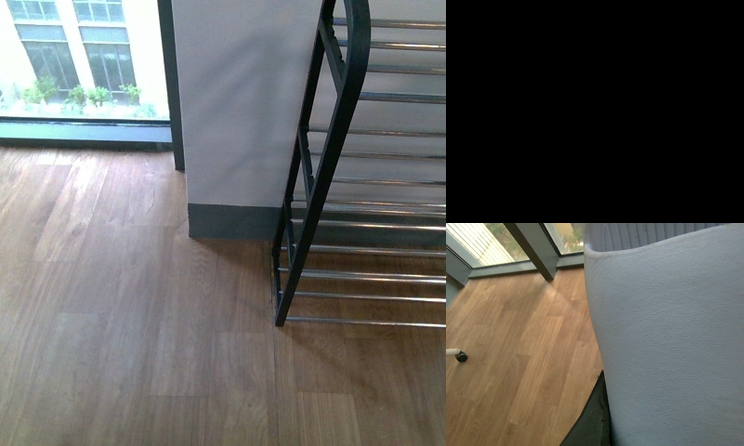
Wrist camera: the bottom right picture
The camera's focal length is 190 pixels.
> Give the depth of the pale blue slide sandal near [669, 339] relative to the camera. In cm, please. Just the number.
6.0
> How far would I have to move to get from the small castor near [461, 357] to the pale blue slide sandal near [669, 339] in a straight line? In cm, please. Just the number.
124.2
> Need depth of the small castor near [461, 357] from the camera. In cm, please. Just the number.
102.7
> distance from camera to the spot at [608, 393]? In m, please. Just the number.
0.077
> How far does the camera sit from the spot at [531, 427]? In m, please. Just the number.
0.721
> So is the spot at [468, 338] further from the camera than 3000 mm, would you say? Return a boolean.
False
